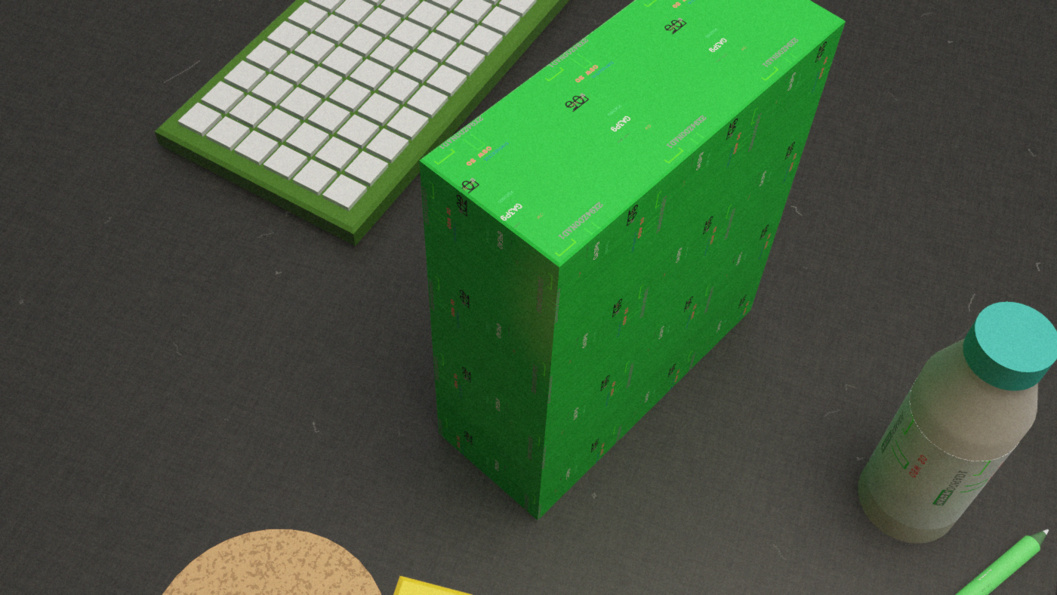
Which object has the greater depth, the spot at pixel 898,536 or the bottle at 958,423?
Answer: the spot at pixel 898,536
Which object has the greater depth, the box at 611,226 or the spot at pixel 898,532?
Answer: the spot at pixel 898,532
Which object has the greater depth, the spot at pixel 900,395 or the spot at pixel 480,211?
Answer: the spot at pixel 900,395
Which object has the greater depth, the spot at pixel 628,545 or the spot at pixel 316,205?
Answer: the spot at pixel 316,205
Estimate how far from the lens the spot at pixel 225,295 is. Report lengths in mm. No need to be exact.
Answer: 581 millimeters
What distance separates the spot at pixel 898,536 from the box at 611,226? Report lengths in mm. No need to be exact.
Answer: 233 millimeters
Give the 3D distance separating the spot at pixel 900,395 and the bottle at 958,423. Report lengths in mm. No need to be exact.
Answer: 121 millimeters
